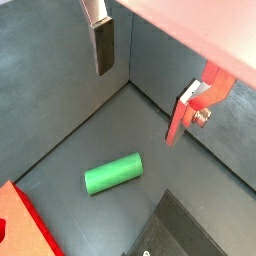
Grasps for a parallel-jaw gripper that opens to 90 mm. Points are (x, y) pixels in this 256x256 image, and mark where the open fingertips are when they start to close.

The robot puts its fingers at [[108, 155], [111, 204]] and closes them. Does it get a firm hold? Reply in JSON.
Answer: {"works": true}

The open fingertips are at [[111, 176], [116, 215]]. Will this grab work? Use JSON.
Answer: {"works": false, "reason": "finger_hits_object"}

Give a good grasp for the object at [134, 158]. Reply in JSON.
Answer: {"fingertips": [[110, 161], [118, 194]]}

